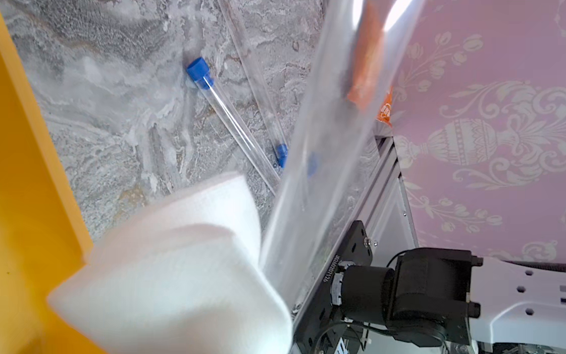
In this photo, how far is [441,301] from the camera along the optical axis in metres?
0.333

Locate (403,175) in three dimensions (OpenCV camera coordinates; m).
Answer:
(0.227, 0.001, 0.687)

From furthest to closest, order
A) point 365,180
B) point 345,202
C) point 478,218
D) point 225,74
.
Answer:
point 478,218 → point 365,180 → point 345,202 → point 225,74

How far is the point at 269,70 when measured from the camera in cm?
35.5

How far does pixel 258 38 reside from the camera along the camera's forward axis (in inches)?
13.55

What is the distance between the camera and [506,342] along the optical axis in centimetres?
31.6

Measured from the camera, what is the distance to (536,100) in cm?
53.7

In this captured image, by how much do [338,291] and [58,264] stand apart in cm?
32.7

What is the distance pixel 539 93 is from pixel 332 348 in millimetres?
442

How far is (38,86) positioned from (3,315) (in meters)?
0.114

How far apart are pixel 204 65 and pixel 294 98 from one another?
147mm

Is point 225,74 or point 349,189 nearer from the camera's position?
point 225,74

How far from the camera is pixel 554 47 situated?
1.642ft

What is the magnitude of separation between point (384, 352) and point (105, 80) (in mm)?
545

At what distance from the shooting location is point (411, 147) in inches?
25.67

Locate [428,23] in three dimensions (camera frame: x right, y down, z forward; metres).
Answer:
(0.209, -0.208, 0.546)

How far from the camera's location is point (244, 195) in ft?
0.280

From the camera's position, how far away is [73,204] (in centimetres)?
12.5

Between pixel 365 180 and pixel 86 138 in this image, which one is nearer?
pixel 86 138

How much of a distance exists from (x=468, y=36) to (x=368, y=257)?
328 mm

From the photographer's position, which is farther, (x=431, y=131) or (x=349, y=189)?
(x=431, y=131)

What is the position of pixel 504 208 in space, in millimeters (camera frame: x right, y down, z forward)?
(378, 55, 633)

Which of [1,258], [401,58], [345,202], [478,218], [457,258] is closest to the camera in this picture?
[1,258]
